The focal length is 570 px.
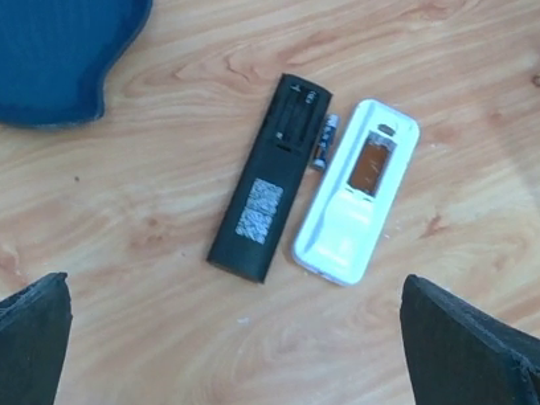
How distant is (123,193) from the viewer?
37.0 cm

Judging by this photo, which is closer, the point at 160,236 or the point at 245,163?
the point at 160,236

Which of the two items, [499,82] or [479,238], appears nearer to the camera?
[479,238]

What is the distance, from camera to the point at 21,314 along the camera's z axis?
11.0 centimetres

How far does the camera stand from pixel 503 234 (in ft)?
1.375

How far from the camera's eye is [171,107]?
1.303ft

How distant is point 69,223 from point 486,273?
0.935 feet

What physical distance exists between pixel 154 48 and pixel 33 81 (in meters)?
0.090

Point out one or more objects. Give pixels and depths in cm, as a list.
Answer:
- dark grey battery (322, 140): 40.3 cm

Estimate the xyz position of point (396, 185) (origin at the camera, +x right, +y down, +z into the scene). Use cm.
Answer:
(8.6, -1.1, 39.5)

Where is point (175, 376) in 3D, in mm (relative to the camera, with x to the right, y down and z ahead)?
(-57, 105, 340)

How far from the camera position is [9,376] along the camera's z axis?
104mm

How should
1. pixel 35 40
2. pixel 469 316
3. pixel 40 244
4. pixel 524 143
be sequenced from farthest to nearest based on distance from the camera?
1. pixel 524 143
2. pixel 35 40
3. pixel 40 244
4. pixel 469 316

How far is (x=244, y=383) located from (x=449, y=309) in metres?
0.250

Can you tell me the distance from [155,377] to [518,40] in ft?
1.277

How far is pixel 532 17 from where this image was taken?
49.3 cm

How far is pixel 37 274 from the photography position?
342 millimetres

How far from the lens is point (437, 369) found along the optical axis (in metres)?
0.123
